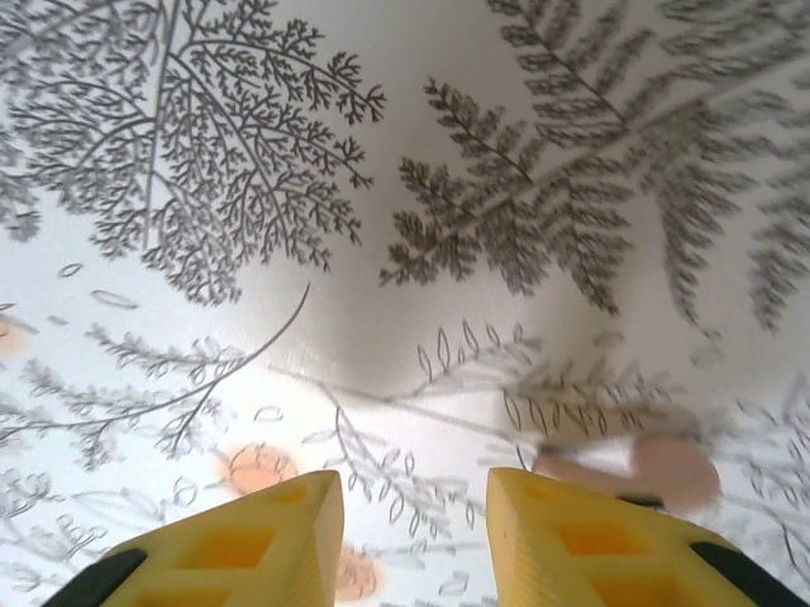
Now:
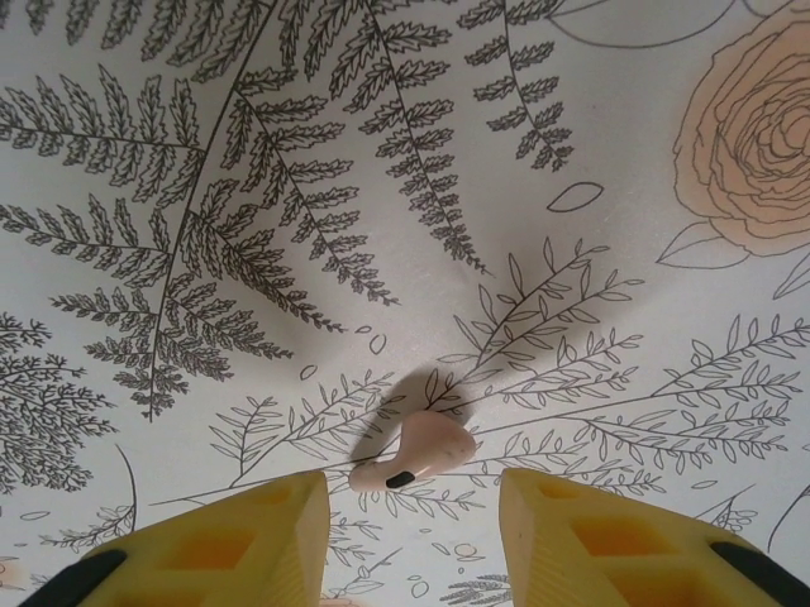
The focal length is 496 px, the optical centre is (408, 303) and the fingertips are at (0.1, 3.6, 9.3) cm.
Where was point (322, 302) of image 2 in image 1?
[708, 285]
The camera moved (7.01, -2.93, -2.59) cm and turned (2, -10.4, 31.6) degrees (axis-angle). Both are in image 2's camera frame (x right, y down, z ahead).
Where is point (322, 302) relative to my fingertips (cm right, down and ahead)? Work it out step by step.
In image 1: (708, 285)
Lens distortion: small
With the camera's turn undone = (708, 285) rotated by (-2, 10.4, -31.6) degrees = (781, 100)
Shift in x = 781 − 322 = 459 px
Pixels from centre = 781 − 408 = 373 px
Depth = (focal length × move right − pixels from centre × move ahead) / shift = (496 × 7.01 − 373 × (-2.59)) / 459 = (3476.96 − (-966.07)) / 459 = 4443.03 / 459 = 9.7 cm
Right of the camera = (x − centre x) × depth / focal length = (322 − 408) × 9.7 / 496 = -1.7 cm
Down from the camera = (y − centre y) × depth / focal length = (302 − 303) × 9.7 / 496 = 0.0 cm
From the fingertips = (right, down, depth) − fingertips = (-1.7, 0.0, 9.7) − (0.1, 3.6, 9.3) = (-1.8, -3.6, 0.4) cm
Is that point where the fingertips would close? no
